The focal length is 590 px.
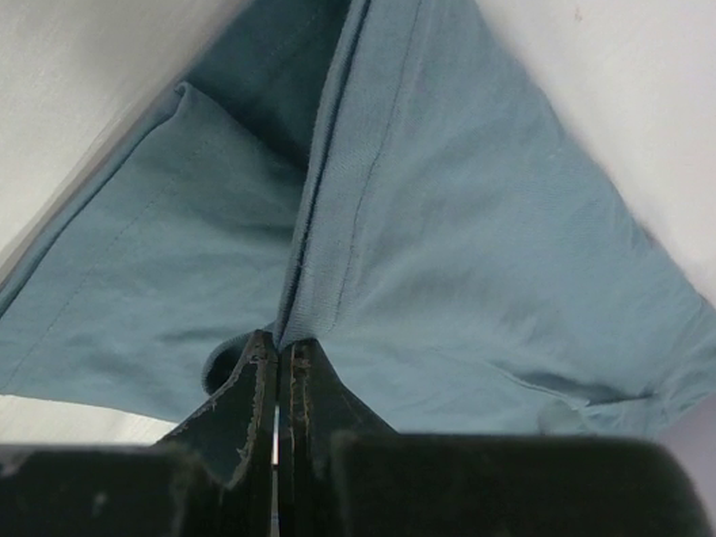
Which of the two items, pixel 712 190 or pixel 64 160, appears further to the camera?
pixel 712 190

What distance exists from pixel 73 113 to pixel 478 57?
13.4 centimetres

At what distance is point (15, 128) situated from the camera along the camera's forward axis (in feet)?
0.51

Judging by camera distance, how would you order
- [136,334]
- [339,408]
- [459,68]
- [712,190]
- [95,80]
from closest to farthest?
1. [339,408]
2. [95,80]
3. [459,68]
4. [136,334]
5. [712,190]

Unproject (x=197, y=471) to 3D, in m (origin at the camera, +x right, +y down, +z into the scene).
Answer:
(-0.010, 0.012, 0.034)

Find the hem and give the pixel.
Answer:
(320, 254)

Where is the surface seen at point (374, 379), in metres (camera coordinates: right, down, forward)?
(0.009, 0.068, 0.362)

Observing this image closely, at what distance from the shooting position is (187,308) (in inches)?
9.16

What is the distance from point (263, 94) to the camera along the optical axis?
0.18 meters

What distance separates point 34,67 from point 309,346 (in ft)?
0.34

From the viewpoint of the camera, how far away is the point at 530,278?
34.1cm

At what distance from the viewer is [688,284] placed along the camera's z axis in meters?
0.45

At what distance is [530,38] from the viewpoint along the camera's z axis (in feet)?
0.72

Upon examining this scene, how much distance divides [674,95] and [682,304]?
0.23 m

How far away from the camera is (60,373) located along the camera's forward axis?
0.22 meters

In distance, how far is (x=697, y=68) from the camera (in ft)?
0.91

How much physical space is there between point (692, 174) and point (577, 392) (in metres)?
0.23

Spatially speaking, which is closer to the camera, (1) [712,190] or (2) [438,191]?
(2) [438,191]
